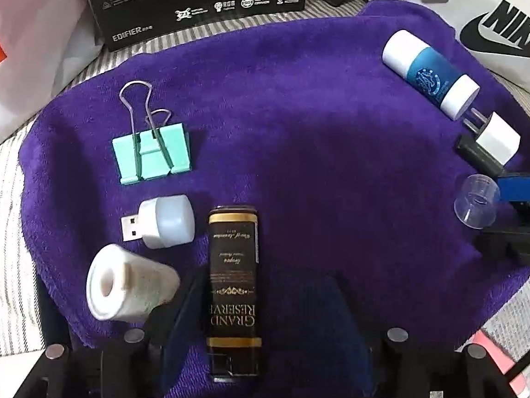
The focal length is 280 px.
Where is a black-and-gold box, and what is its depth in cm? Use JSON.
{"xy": [234, 289], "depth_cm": 11.4}
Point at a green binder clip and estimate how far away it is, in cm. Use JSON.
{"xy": [152, 151], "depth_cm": 14.1}
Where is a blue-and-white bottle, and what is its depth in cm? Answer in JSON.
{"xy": [431, 80], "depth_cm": 16.1}
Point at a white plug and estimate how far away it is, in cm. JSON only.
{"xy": [495, 140], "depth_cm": 14.0}
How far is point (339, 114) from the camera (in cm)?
17.0
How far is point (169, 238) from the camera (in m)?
0.119
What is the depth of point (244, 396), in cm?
10.2
